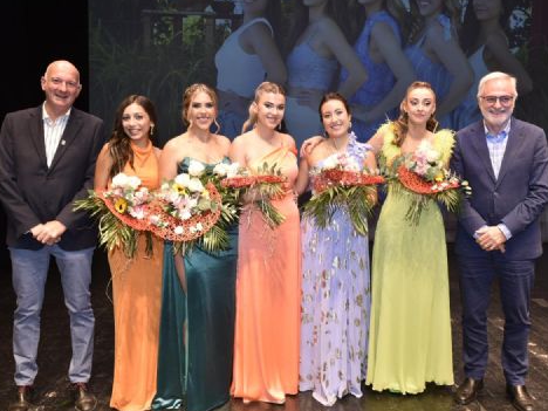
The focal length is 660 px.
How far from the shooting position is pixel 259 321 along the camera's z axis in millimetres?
3672

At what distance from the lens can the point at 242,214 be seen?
3663mm

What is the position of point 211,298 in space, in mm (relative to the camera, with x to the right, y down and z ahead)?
(-336, 498, 3549)

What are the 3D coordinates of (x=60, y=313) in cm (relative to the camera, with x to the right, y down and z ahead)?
(-188, 95, 586)

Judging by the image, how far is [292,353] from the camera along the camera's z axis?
147 inches

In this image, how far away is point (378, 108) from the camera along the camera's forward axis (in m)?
9.05

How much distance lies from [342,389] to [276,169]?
1291 mm

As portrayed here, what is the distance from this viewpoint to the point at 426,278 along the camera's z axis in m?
3.76

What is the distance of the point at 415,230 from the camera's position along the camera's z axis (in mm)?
3744

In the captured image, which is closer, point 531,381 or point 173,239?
point 173,239

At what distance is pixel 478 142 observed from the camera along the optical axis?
11.7ft

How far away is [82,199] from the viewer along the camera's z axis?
3.53 metres

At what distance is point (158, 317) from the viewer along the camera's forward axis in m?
3.65

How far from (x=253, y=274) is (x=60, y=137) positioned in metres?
1.30

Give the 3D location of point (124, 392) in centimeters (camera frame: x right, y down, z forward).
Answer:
(-81, 102, 362)

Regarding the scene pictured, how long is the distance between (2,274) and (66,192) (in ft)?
15.2

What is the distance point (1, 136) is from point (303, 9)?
19.9 ft

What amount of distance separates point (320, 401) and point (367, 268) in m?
0.79

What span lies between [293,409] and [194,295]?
2.69ft
